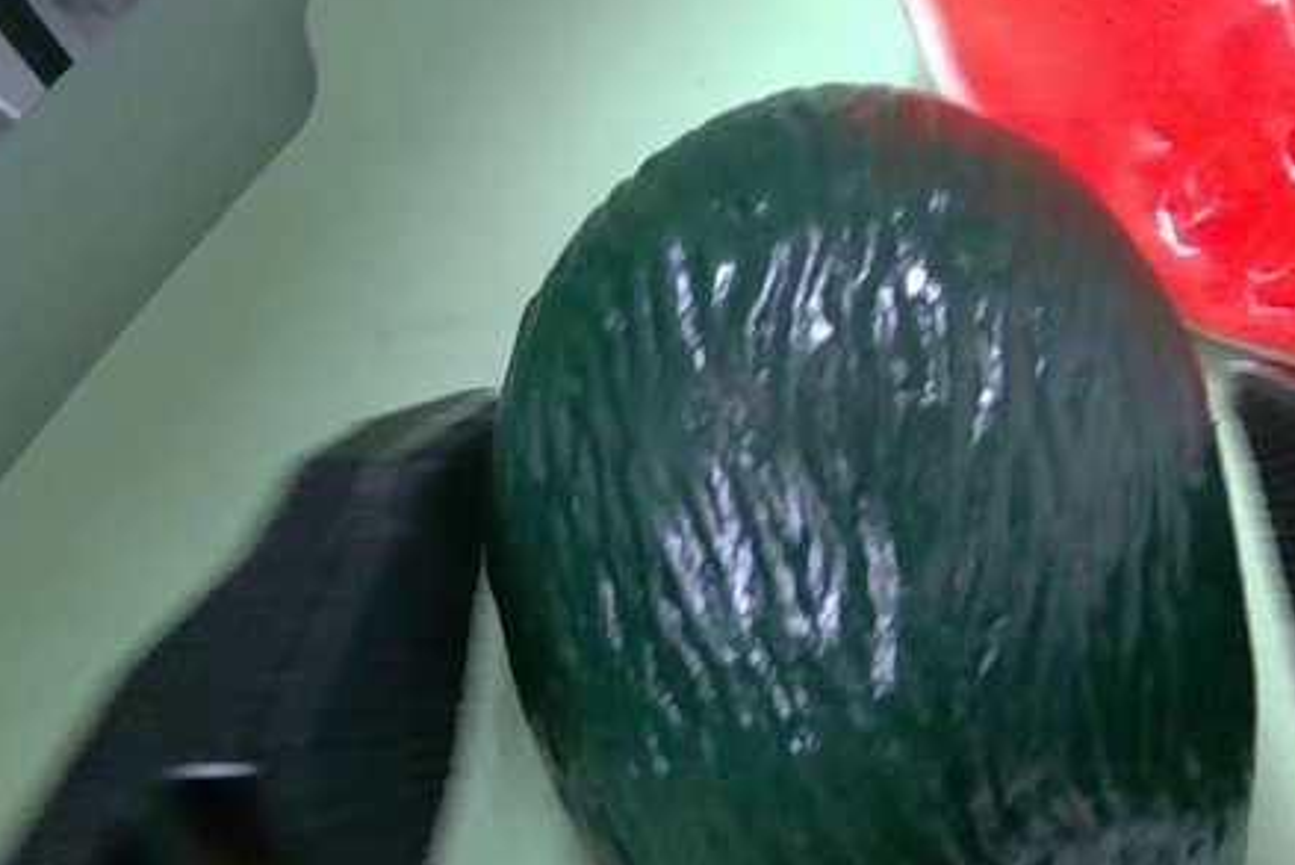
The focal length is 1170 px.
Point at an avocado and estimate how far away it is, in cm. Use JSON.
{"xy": [865, 568], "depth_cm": 6.9}
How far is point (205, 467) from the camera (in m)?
0.11
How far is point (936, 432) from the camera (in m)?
0.07
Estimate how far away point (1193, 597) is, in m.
0.07
